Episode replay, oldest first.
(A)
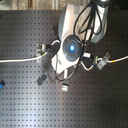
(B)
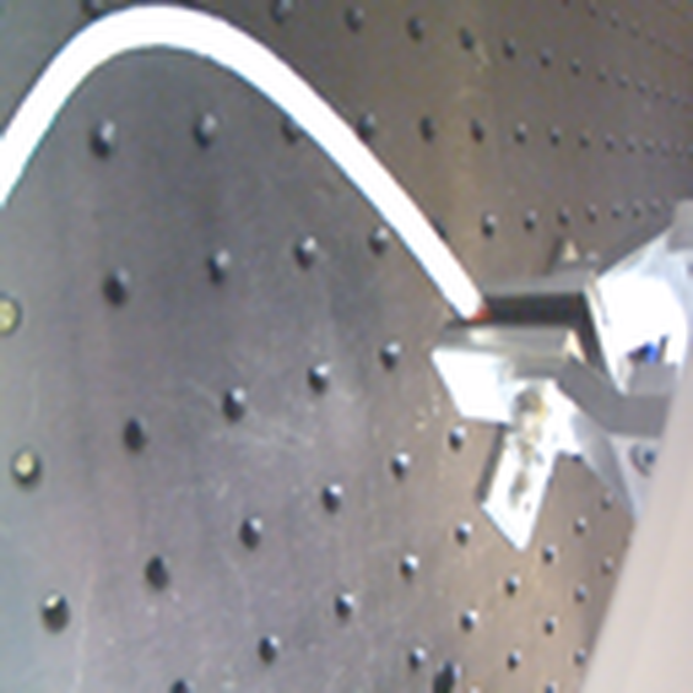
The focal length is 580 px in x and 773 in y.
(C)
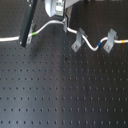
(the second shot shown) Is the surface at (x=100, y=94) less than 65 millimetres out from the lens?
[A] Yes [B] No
B
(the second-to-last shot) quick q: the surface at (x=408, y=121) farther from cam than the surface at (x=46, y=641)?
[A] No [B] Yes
B
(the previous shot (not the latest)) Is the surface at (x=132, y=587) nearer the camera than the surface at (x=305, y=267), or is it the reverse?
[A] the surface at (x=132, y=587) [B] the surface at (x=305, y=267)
A
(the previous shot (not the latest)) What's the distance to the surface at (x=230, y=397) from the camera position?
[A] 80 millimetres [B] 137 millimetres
B
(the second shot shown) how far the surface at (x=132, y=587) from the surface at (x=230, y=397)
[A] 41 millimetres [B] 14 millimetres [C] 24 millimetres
A
